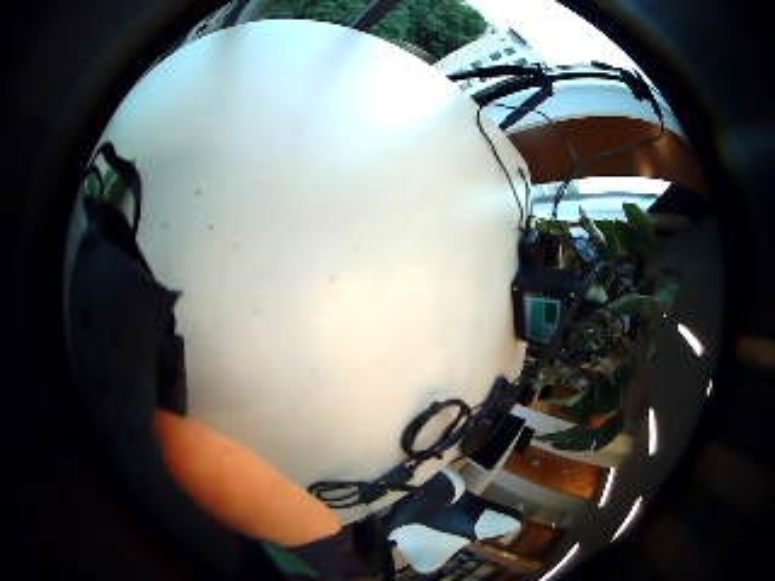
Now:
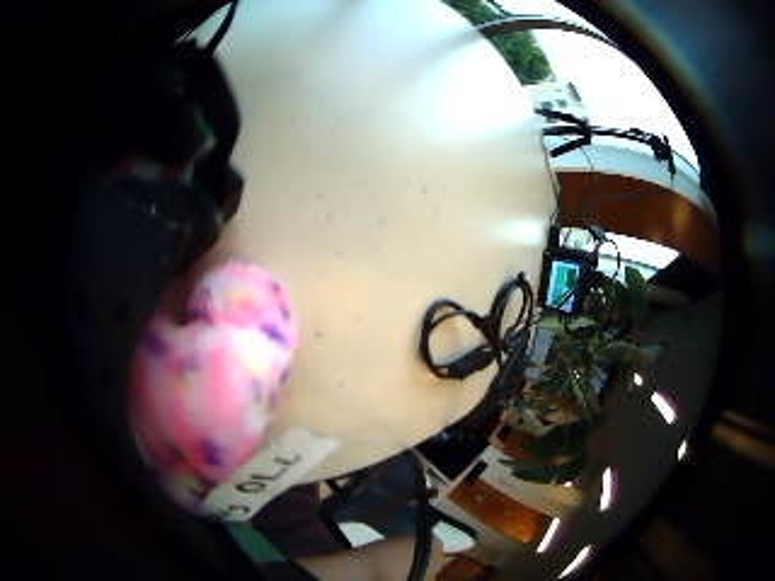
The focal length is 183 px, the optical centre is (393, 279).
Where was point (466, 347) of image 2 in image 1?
[389, 468]
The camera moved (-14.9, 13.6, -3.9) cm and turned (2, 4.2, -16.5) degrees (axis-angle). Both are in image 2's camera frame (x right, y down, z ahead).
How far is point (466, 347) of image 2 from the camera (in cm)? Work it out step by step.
Match in image 1: (389, 468)
Lens distortion: too large to triangulate
Depth: about 17.1 cm
